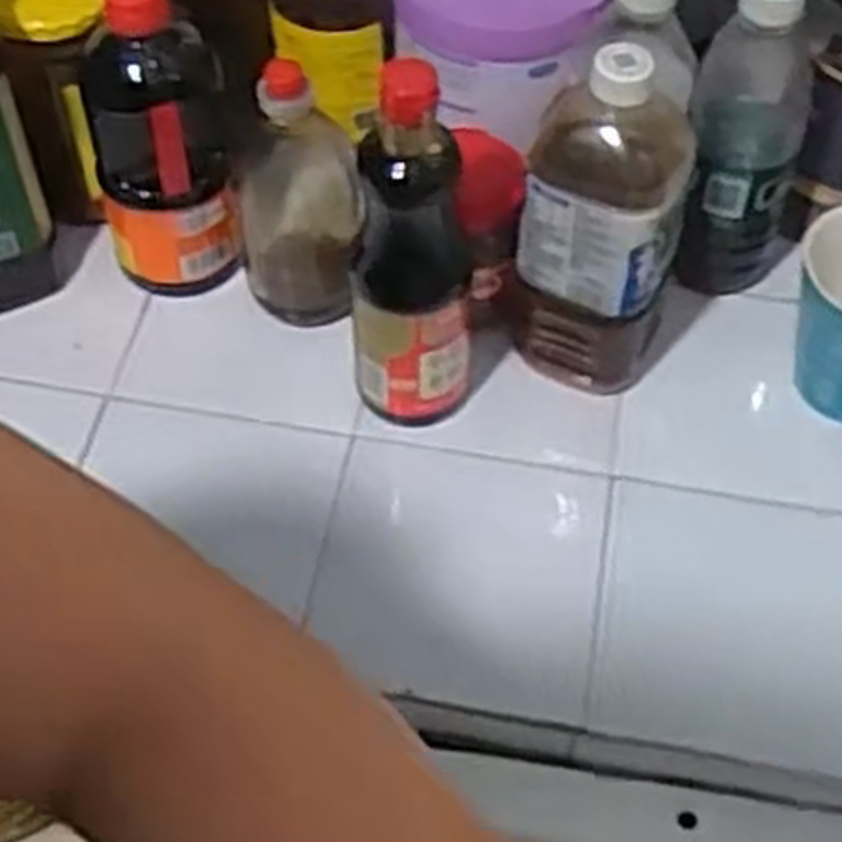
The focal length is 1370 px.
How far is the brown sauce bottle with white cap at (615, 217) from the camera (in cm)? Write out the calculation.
Endpoints: (635, 43), (566, 384)
Real span ≈ 19.2 cm
Span in the image = √((635 − 566)² + (384 − 43)²) = 348 px
Distance from the camera = focal length × real span ÷ span in the image = 1370 × 19.2 ÷ 348 = 75.6 cm
